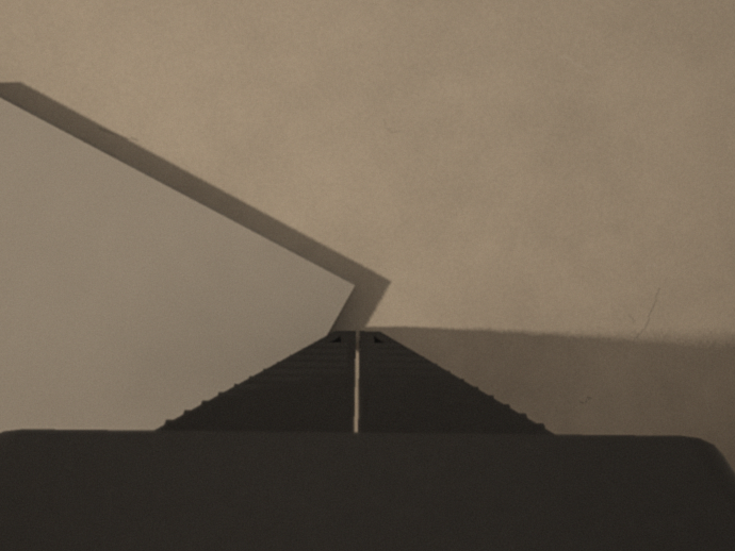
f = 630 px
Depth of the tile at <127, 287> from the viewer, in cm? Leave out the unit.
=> 13.8
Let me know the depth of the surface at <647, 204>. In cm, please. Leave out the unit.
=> 15.1
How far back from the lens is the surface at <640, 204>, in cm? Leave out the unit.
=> 15.0
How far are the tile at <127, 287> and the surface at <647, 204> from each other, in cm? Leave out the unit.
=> 12.1
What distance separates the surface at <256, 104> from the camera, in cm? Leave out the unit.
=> 13.8
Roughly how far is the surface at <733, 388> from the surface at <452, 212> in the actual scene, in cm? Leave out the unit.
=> 8.8
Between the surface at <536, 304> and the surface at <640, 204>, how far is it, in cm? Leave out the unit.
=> 3.4
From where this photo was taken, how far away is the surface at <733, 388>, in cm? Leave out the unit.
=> 16.2
